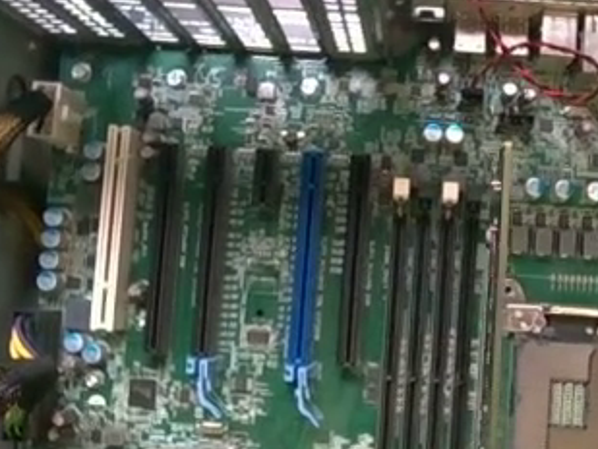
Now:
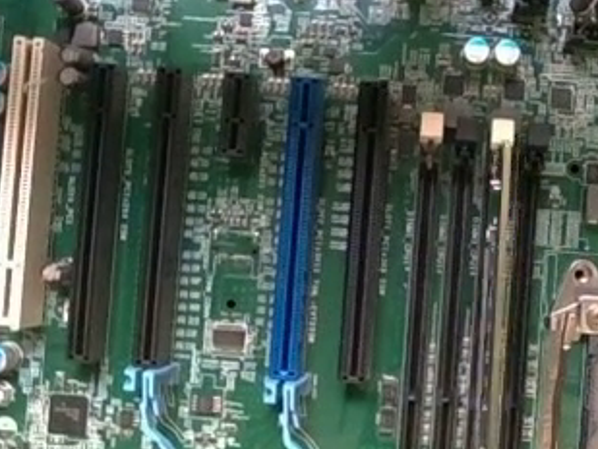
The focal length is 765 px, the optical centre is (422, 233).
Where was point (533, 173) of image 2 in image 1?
[473, 218]
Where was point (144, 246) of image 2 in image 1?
[199, 271]
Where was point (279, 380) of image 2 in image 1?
[295, 365]
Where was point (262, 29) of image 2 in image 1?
[281, 117]
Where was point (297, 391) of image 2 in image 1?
[307, 374]
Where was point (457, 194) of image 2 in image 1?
[420, 233]
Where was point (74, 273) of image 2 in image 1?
[149, 291]
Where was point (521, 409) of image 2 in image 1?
[467, 386]
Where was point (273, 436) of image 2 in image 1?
[291, 406]
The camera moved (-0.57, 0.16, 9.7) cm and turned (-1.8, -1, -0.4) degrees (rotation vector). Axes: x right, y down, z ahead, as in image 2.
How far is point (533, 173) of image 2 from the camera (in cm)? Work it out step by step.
Same point in image 1: (473, 218)
Lens distortion: small
Without the rotation = (473, 218) rotated by (1.8, 1, 0.4) degrees = (487, 194)
Shift in x = 487 − 533 = -46 px
Pixels from centre = 487 − 422 = 65 px
Depth = (focal length × move right − pixels from centre × move ahead) ÷ shift = (765 × (-0.57) − 65 × 9.7) ÷ (-46) = (-436.05 − 630.5) ÷ (-46) = -1066.55 ÷ (-46) = 23.2 cm
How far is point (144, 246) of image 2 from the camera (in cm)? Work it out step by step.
Same point in image 1: (199, 271)
Lens distortion: small
Without the rotation = (199, 271) rotated by (1.8, 1, 0.4) degrees = (213, 245)
Shift in x = 213 − 144 = 69 px
Pixels from centre = 213 − 422 = -209 px
Depth = (focal length × move right − pixels from centre × move ahead) ÷ shift = (765 × (-0.57) − (-209) × 9.7) ÷ 69 = (-436.05 − (-2027.3)) ÷ 69 = 1591.25 ÷ 69 = 23.1 cm
